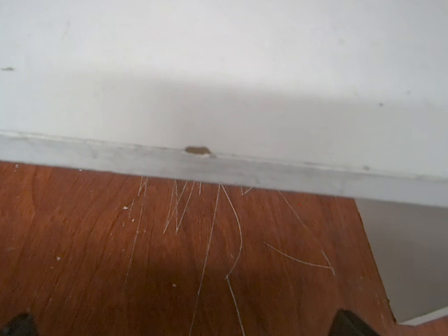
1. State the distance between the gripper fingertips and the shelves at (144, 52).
From the end effector fingertips to the shelves at (144, 52) it is 82 mm.
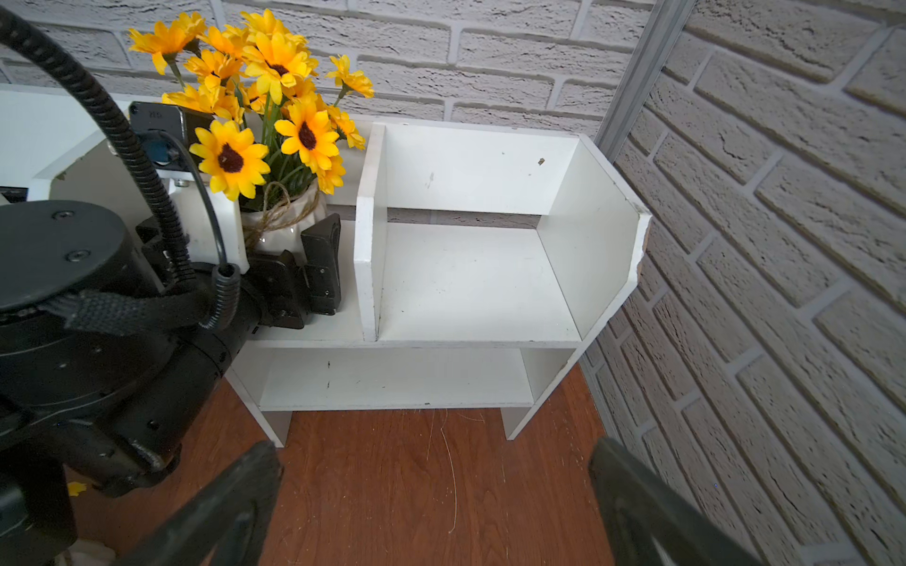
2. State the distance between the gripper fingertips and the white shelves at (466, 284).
From the end effector fingertips to the white shelves at (466, 284) it is 227 mm.
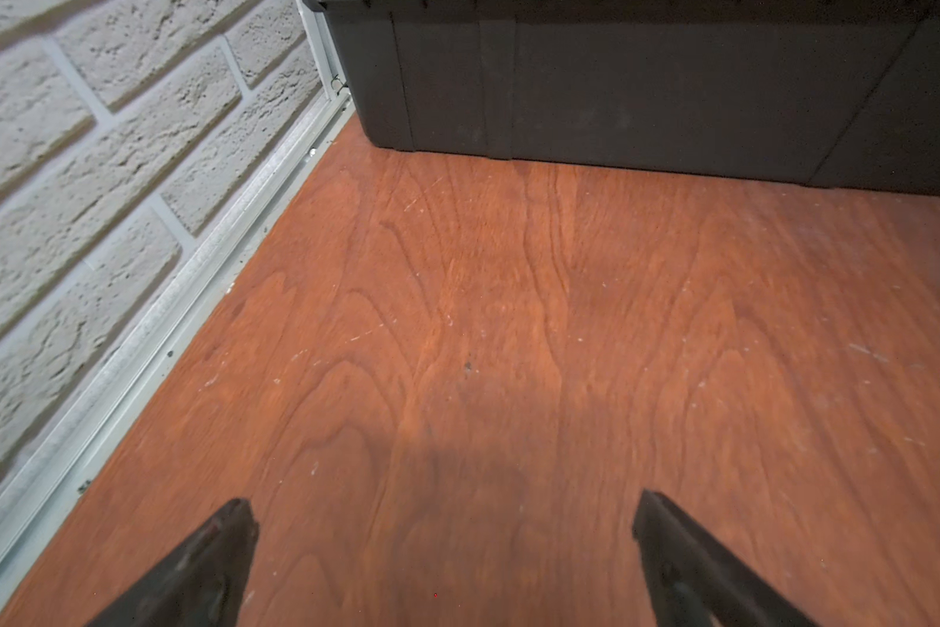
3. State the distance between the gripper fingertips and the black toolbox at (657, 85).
From the end effector fingertips to the black toolbox at (657, 85) it is 203 mm.
